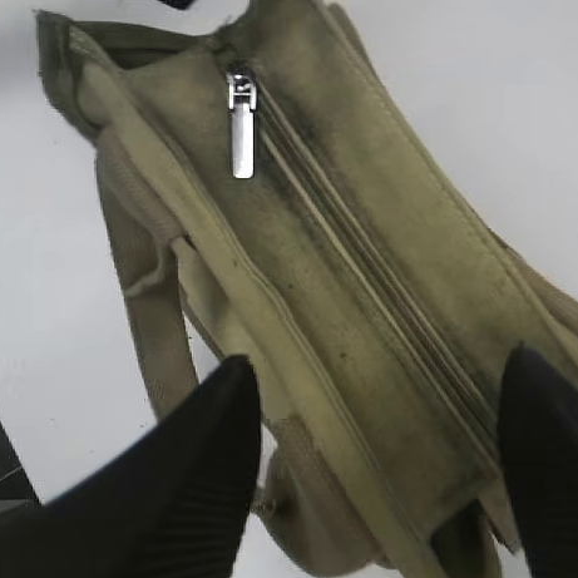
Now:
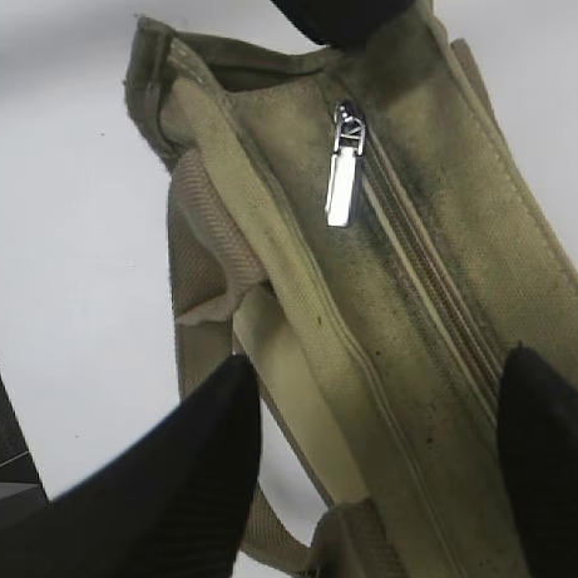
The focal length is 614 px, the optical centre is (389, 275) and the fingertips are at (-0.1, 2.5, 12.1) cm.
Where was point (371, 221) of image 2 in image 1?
[273, 168]
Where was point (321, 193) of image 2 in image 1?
[225, 150]
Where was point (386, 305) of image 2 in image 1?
[296, 243]
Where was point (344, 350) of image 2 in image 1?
[255, 286]
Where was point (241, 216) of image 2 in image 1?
[155, 181]
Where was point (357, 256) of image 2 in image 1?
[265, 203]
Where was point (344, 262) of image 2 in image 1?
[253, 210]
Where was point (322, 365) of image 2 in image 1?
[243, 303]
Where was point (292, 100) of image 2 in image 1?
[186, 68]
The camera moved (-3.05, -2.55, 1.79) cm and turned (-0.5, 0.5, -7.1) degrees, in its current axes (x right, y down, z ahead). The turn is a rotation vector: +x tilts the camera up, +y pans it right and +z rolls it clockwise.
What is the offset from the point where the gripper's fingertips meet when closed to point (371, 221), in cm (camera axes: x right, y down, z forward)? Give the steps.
In image 1: (273, 168)
Lens distortion: small
Without the rotation = (273, 168) rotated by (0.5, -0.5, 7.1) degrees = (282, 148)
Disparity in x = 282 - 371 = -89 px
Pixels from centre = 282 - 389 = -107 px
Depth = (focal length * move right - pixels from centre * move ahead) / disparity = (614 * (-3.05) - (-107) * 1.79) / (-89) = (-1872.7 - (-191.53)) / (-89) = -1681.17 / (-89) = 18.9 cm
Right of the camera = (x - centre x) * depth / focal length = (371 - 389) * 18.9 / 614 = -0.6 cm
Down from the camera = (y - centre y) * depth / focal length = (221 - 275) * 18.9 / 614 = -1.7 cm
From the fingertips = (right, down, depth) - fingertips = (-0.6, -1.7, 18.9) - (-0.1, 2.5, 12.1) = (-0.5, -4.2, 6.8) cm
Is that point where the fingertips would close? no
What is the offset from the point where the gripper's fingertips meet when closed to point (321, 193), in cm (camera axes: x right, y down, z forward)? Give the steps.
In image 1: (225, 150)
Lens distortion: small
Without the rotation = (225, 150) rotated by (0.5, -0.5, 7.1) degrees = (236, 124)
Disparity in x = 236 - 321 = -85 px
Pixels from centre = 236 - 389 = -153 px
Depth = (focal length * move right - pixels from centre * move ahead) / disparity = (614 * (-3.05) - (-153) * 1.79) / (-85) = (-1872.7 - (-273.87)) / (-85) = -1598.83 / (-85) = 18.8 cm
Right of the camera = (x - centre x) * depth / focal length = (321 - 389) * 18.8 / 614 = -2.1 cm
Down from the camera = (y - centre y) * depth / focal length = (193 - 275) * 18.8 / 614 = -2.5 cm
From the fingertips = (right, down, depth) - fingertips = (-2.1, -2.5, 18.8) - (-0.1, 2.5, 12.1) = (-2.0, -5.0, 6.7) cm
Is that point where the fingertips would close? no
